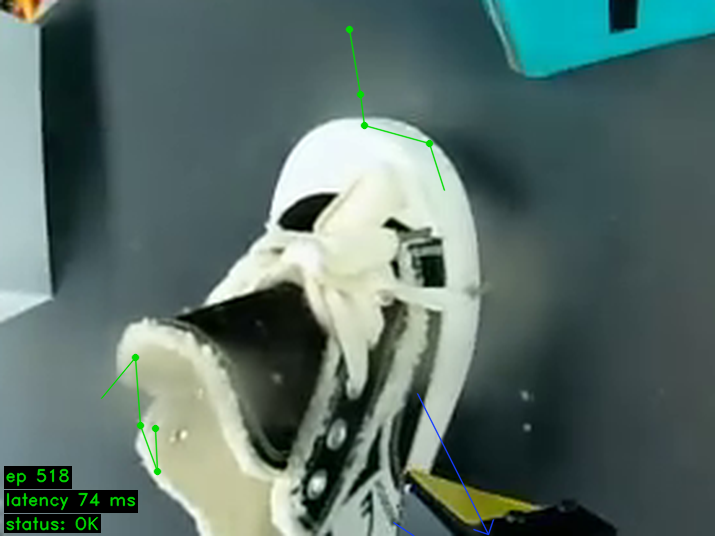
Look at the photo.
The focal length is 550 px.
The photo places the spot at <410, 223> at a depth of 9 inches.
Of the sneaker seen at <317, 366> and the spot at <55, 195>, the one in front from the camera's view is the sneaker seen at <317, 366>.
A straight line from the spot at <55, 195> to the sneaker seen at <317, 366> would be 13 inches long.
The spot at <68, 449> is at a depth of 14 inches.
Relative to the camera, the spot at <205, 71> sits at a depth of 13 inches.
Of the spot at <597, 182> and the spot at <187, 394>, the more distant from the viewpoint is the spot at <597, 182>.
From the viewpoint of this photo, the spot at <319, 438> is 7 inches away.
